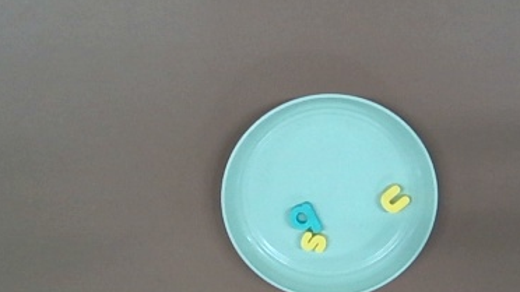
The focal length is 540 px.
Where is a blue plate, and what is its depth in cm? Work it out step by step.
Pixel: (329, 151)
Endpoints: (221, 196), (436, 196)
Size in pixels = 436 - 221 = 215 px
Physical size ~ 19.7 cm
Distance from the camera = focal length * physical size / size in pixels = 540 * 19.7 / 215 = 49.5 cm
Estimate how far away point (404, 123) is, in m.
0.476
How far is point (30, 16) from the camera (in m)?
0.462
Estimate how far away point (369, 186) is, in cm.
51.4
